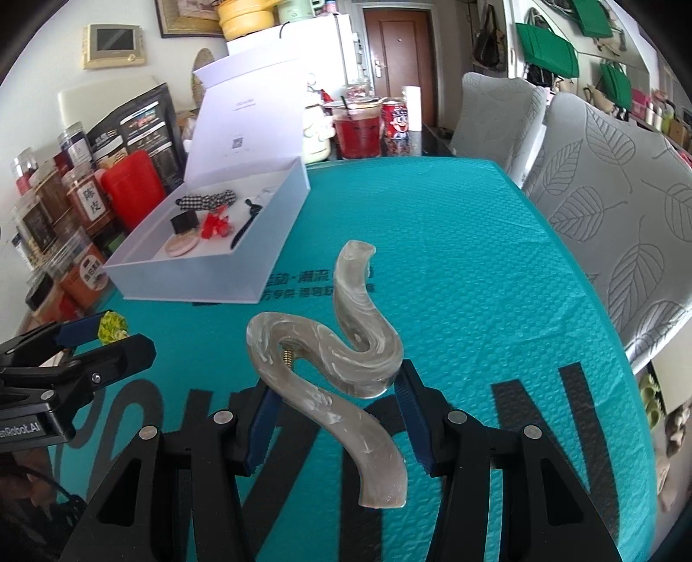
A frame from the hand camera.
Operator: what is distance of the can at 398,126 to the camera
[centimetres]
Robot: 52.6 cm
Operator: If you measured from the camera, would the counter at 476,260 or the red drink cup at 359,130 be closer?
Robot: the counter
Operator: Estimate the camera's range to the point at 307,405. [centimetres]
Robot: 9.2 cm
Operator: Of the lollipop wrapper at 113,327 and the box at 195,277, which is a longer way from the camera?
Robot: the box
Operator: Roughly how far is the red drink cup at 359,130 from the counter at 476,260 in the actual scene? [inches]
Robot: 12.5 in
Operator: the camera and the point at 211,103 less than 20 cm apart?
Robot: no
